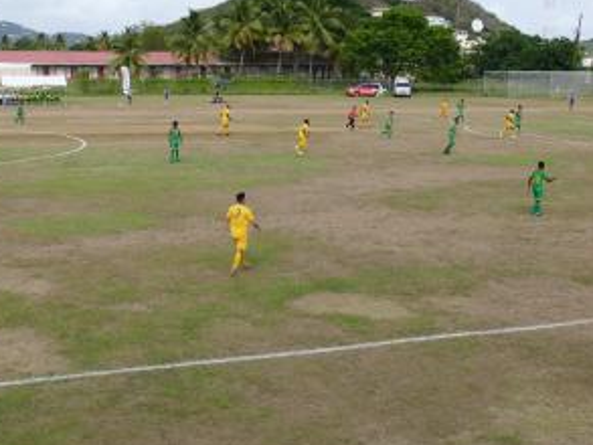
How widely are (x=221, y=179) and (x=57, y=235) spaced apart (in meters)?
9.56

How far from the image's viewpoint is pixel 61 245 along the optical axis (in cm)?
1797

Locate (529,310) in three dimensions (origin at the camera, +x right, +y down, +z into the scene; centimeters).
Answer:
(390, 146, 1407)

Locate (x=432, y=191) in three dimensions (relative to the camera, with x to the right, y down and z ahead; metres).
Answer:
(4.25, -1.00, 25.99)

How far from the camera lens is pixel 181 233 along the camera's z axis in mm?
19376

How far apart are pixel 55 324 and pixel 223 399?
387cm

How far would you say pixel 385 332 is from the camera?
1280cm

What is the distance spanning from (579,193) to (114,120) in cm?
3441

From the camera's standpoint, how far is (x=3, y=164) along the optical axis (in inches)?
1204

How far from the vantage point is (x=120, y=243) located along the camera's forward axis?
18.2 metres

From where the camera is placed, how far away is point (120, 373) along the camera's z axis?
11029 mm

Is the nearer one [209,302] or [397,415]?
[397,415]

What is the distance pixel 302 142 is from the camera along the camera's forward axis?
34511mm

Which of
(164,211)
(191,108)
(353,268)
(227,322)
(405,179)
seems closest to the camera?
(227,322)

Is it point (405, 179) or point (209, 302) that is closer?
point (209, 302)

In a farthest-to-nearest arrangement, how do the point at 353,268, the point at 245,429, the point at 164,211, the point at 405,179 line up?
the point at 405,179 → the point at 164,211 → the point at 353,268 → the point at 245,429

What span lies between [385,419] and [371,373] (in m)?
1.40

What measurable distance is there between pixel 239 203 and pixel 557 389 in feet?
23.5

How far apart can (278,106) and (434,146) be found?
3399 centimetres

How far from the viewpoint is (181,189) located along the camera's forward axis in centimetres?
2557

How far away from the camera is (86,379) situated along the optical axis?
10.8 meters

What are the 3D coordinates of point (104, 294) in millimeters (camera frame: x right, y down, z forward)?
(-3345, 1239, 14464)

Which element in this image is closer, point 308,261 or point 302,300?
point 302,300
